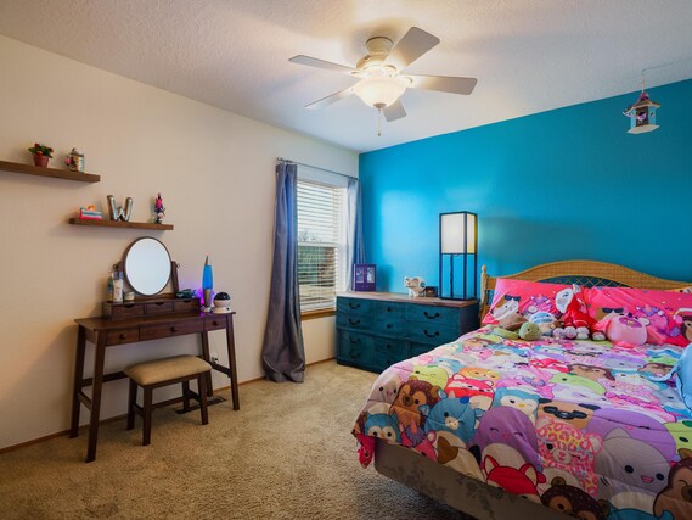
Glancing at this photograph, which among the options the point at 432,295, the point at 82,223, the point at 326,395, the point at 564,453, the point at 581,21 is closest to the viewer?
the point at 564,453

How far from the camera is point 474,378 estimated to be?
1738mm

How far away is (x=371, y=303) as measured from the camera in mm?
3884

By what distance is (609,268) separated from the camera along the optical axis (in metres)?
2.96

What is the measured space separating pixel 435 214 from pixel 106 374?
11.0 feet

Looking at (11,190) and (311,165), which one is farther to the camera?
(311,165)

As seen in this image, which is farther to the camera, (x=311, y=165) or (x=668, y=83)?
(x=311, y=165)

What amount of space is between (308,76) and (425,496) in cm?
276

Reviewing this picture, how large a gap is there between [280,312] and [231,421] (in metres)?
1.18

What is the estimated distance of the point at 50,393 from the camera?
2473mm

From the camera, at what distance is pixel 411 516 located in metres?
1.73

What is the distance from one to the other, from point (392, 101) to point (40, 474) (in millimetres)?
2940

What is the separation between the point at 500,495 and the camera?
147 cm

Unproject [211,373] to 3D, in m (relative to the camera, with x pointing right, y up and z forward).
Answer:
(-1.20, -1.01, 3.28)

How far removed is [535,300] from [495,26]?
77.9 inches

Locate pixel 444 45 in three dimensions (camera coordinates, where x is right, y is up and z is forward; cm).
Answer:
(61, 133, 227)

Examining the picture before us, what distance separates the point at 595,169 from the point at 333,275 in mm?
2854

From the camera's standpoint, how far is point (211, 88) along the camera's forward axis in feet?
9.54

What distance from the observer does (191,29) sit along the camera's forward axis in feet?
7.08

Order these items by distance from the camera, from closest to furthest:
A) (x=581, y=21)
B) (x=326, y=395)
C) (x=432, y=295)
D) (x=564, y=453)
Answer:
1. (x=564, y=453)
2. (x=581, y=21)
3. (x=326, y=395)
4. (x=432, y=295)

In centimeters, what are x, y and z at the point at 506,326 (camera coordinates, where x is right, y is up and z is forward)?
(120, -50, 273)

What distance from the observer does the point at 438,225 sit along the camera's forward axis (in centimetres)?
406

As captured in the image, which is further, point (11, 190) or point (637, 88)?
point (637, 88)
